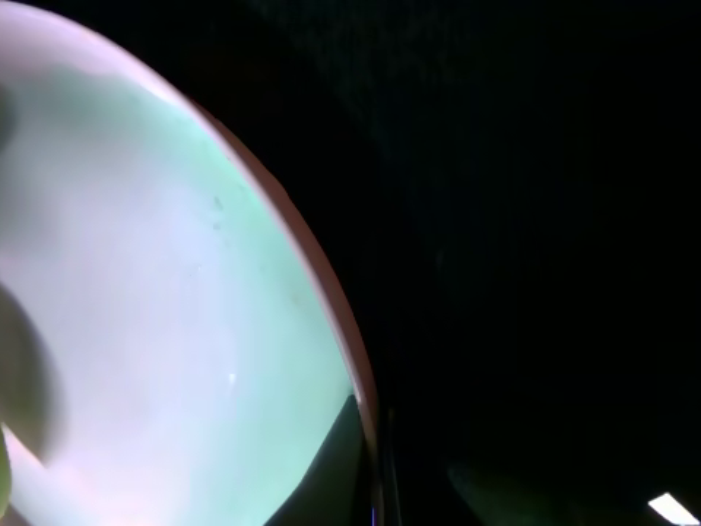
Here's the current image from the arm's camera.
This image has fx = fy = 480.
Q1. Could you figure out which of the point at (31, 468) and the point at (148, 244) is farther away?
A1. point at (31, 468)

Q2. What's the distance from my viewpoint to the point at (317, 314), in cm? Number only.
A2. 10.5

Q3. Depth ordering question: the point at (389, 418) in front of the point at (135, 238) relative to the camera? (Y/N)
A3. Y

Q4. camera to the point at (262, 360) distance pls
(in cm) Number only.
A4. 11.6

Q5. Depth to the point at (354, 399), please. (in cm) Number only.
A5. 8.8

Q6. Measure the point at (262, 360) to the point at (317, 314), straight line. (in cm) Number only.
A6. 2.2

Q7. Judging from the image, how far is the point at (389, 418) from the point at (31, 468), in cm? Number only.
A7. 14.6

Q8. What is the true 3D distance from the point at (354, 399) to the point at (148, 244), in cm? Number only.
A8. 7.1

